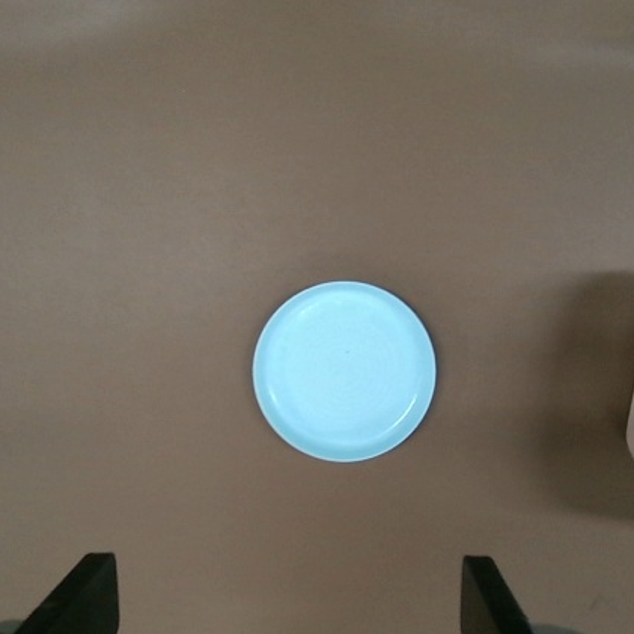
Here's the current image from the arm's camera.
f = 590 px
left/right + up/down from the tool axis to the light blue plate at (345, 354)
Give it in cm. right: 3.0, up: 3.7
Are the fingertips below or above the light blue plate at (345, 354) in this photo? below
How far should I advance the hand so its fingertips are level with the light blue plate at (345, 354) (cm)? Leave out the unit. 44.5
